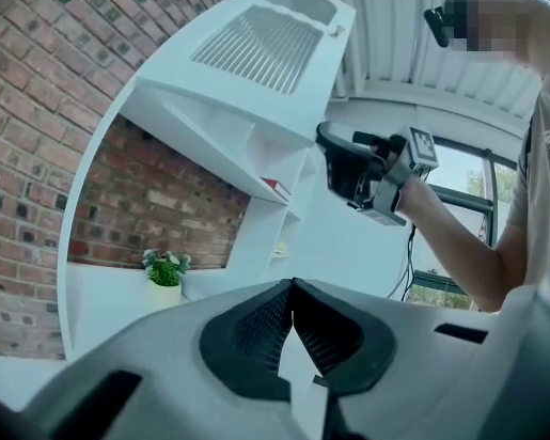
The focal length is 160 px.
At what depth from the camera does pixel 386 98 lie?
3.800 ft

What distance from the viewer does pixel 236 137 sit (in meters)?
0.383

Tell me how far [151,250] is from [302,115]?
59.7cm

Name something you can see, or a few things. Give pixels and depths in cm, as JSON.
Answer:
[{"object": "potted plant", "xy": [166, 270], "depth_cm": 46.8}]

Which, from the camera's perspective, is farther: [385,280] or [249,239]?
[385,280]

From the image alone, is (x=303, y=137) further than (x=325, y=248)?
No

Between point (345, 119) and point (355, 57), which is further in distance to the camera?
point (345, 119)

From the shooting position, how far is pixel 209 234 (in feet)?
2.619

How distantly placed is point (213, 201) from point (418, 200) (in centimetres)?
76.8

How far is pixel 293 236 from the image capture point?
1015mm

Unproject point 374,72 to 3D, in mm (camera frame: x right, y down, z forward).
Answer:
(1038, -1535, 1092)

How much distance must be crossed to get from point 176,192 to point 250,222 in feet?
1.257

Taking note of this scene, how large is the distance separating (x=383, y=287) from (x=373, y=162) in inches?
45.88

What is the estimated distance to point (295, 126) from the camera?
0.628ft

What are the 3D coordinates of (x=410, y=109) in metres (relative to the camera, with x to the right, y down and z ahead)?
(1.379, -1.091, 1.084)

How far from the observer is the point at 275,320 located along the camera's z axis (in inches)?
3.50

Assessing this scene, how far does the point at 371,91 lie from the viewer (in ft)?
3.859

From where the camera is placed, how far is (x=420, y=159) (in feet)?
0.533
